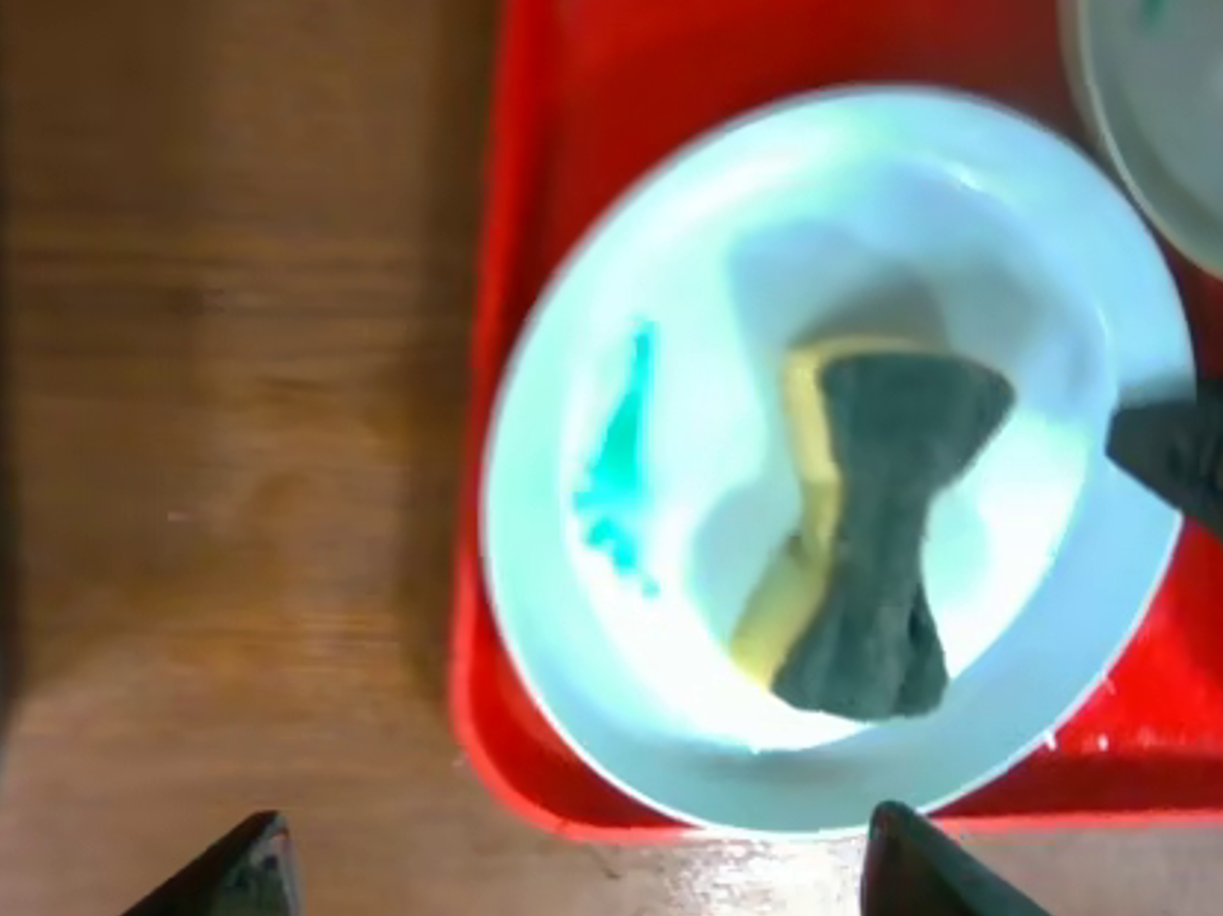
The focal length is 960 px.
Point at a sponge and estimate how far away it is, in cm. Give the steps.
Position in the image: (894, 404)
Edge pixels: (822, 709), (908, 342)
Size in pixels = sqrt((908 - 822)^2 + (709 - 342)^2) = 377 px
Actual size ≈ 8.8 cm
Depth = focal length * actual size / size in pixels = 960 * 8.8 / 377 = 22.4 cm
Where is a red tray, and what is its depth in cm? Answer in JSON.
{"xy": [632, 66], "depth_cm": 21.5}
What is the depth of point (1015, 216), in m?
0.235
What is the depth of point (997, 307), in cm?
24.8
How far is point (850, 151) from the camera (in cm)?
21.9
